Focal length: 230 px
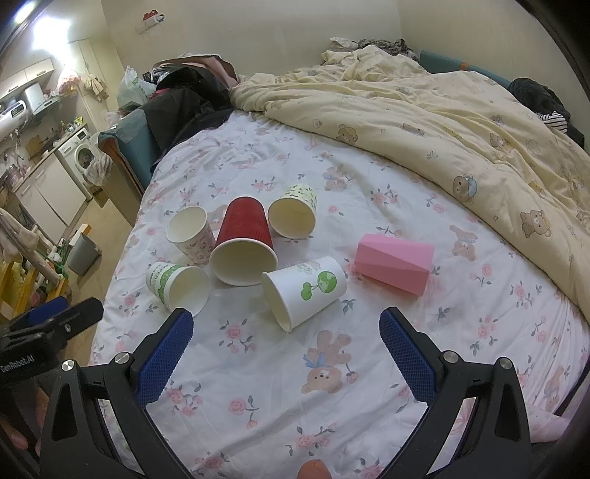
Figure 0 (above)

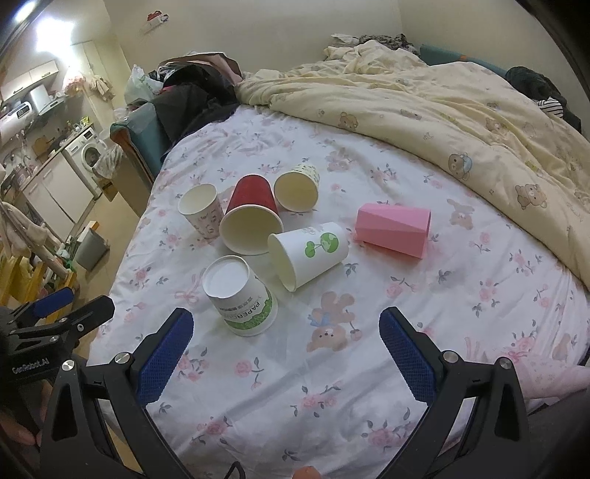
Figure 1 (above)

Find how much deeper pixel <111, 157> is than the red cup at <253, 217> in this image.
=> Roughly 376 mm.
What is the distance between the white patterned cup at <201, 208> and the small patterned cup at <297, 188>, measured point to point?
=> About 149 mm apart.
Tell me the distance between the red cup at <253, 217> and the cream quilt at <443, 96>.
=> Estimated: 672 mm.
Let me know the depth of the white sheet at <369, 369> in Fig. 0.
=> Around 206 mm.
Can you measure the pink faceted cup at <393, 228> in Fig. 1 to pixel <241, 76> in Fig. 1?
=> Around 1297 mm, point to point.
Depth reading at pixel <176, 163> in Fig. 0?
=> Somewhere near 560 mm.
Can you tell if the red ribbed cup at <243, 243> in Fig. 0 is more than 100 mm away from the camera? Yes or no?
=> Yes.
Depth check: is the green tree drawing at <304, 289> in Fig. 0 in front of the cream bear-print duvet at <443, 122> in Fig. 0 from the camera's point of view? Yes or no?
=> Yes.
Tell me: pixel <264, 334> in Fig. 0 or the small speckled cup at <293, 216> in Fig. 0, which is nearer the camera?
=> Pixel <264, 334> in Fig. 0, by the look of it.
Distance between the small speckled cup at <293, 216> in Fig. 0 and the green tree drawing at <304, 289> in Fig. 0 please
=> It comes to 129 mm.
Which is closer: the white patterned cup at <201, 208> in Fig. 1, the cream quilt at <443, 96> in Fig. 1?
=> The white patterned cup, by the look of it.
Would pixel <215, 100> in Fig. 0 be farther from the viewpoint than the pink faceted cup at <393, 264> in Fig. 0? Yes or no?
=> Yes.
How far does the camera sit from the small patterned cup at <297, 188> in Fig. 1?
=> Approximately 340 mm.
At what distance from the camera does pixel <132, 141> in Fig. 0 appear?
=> Maybe 477 mm.
